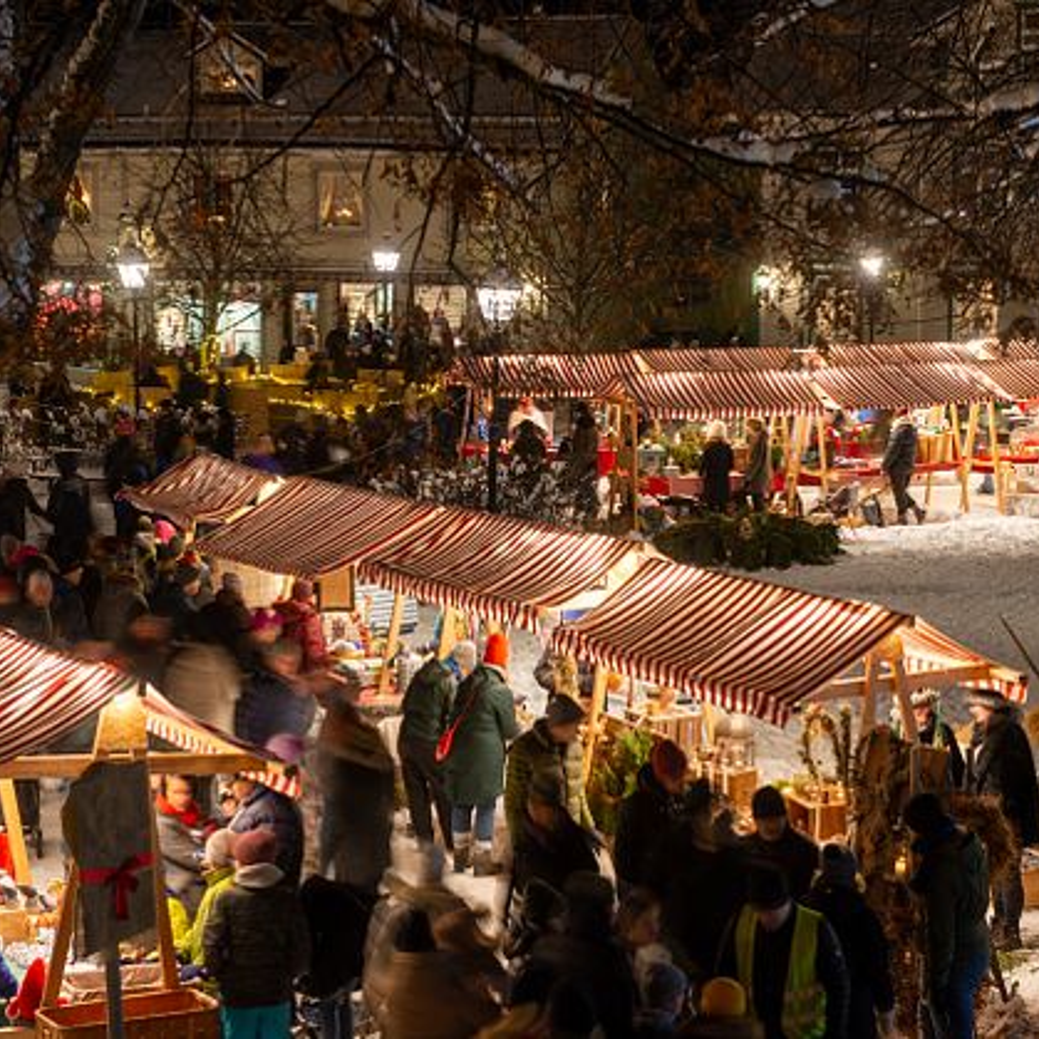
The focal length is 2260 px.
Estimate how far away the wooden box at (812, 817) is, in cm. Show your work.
Opposite edges: (788, 817), (848, 817)
Actual size ≈ 32.1 cm
Apparent size = 848 − 788 = 60 px
Distance = focal length × actual size / apparent size = 2260 × 32.1 / 60 = 1209.1 cm
